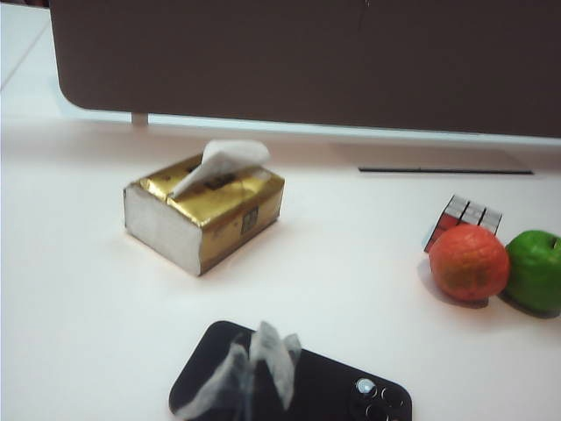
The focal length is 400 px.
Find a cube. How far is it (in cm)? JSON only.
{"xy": [464, 219], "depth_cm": 43.2}
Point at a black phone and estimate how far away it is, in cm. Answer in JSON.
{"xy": [324, 389], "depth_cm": 28.4}
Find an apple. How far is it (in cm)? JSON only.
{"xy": [535, 271], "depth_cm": 38.5}
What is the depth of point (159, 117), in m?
0.644
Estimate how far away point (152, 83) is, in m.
0.565
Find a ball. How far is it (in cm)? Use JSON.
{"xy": [470, 262], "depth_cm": 37.1}
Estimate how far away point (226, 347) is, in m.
0.299
